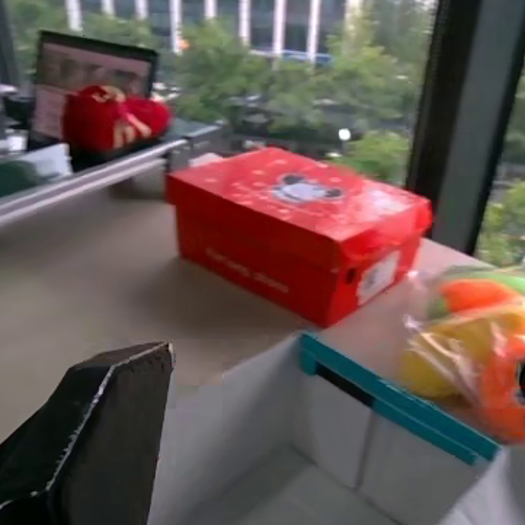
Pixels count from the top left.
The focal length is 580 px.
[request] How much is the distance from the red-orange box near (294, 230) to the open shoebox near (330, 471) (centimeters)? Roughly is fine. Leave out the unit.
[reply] 23
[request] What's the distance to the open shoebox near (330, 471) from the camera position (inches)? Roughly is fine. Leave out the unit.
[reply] 13
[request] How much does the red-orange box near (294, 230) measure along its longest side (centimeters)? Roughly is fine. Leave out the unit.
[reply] 25
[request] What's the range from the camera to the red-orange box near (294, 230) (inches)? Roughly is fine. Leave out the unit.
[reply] 19
